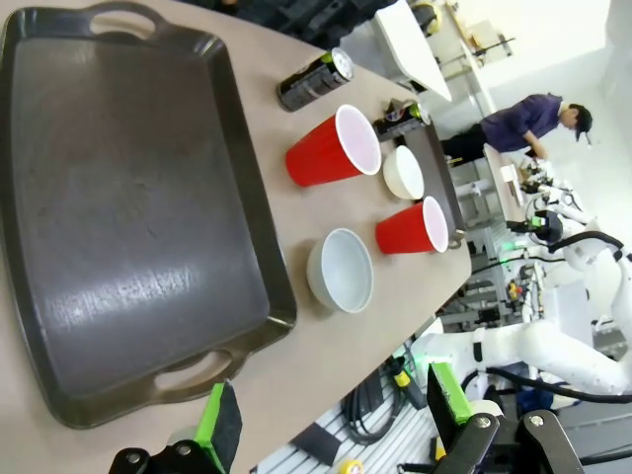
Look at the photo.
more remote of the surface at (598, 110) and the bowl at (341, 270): surface at (598, 110)
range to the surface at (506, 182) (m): 2.405
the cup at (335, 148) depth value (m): 0.420
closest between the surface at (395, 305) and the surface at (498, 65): surface at (395, 305)
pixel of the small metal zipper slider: Not in frame
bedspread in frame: False
